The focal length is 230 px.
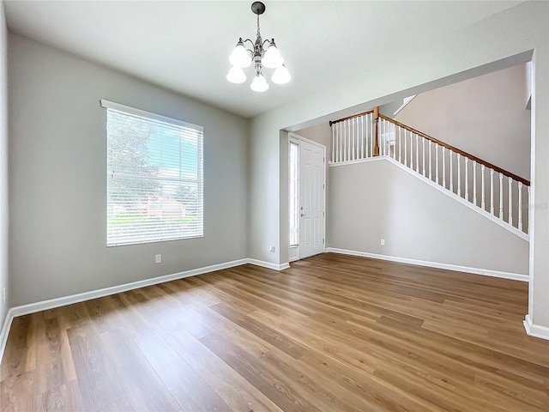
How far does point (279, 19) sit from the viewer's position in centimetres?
208

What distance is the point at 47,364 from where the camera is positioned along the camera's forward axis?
1.57 m

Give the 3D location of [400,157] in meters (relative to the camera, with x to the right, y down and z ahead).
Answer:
(2.64, -1.02, 4.80)

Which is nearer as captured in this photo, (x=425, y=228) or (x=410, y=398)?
(x=410, y=398)

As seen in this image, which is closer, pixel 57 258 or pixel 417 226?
pixel 57 258

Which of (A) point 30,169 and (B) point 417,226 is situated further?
(B) point 417,226

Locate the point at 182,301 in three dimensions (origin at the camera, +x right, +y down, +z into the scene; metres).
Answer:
(-1.07, 1.11, 2.64)

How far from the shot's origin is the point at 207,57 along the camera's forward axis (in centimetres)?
262

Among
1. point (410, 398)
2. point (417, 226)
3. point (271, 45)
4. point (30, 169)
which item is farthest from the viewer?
point (417, 226)

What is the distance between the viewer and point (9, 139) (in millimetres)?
2244

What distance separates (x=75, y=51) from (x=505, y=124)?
22.6ft

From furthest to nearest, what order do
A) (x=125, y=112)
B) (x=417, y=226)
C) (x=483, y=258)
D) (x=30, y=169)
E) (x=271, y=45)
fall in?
(x=417, y=226), (x=483, y=258), (x=125, y=112), (x=30, y=169), (x=271, y=45)

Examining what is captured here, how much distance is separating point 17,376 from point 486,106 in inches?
288

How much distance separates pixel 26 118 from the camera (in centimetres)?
234

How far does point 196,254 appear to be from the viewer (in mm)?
3713

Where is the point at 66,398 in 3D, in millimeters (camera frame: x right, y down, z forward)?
(-1167, 1080, 1283)

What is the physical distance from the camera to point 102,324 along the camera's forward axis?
6.91 feet

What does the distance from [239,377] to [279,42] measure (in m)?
2.96

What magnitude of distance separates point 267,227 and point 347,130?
126 inches

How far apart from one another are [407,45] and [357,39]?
1.88ft

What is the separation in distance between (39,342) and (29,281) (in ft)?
2.88

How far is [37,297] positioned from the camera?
239 centimetres

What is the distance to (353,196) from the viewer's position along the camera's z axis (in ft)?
17.4
